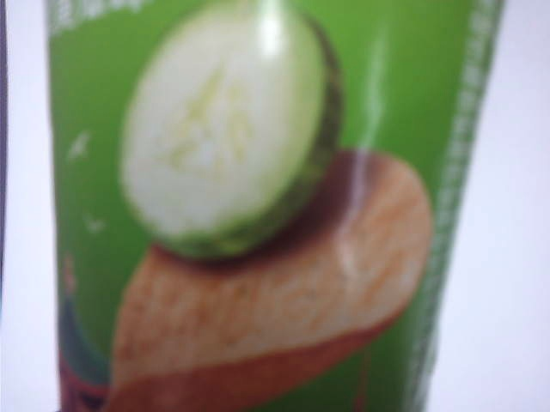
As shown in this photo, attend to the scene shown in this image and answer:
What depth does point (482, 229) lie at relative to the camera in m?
0.253

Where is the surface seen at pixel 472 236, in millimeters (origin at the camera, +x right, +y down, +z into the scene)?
(123, 19, 254)

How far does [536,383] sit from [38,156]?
37.3cm

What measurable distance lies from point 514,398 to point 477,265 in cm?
8.8

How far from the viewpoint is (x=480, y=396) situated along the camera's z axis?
0.824ft

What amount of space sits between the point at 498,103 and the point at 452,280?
118mm

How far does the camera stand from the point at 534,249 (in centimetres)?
24.8

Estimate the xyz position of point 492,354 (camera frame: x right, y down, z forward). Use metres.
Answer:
(0.135, 0.095, 0.251)

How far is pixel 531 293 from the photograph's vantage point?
0.249 metres

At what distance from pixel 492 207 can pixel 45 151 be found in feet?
1.022

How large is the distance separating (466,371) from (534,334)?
4.8 cm

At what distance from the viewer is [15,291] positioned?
286mm

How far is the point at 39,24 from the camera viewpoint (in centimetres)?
28.6

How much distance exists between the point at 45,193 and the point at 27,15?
5.21 inches

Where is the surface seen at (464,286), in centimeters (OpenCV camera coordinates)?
(11.8, 5.1, 25.4)

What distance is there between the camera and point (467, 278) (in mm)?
254

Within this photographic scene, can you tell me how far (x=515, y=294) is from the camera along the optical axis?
25.0 centimetres

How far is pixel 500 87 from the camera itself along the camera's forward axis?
25.3cm
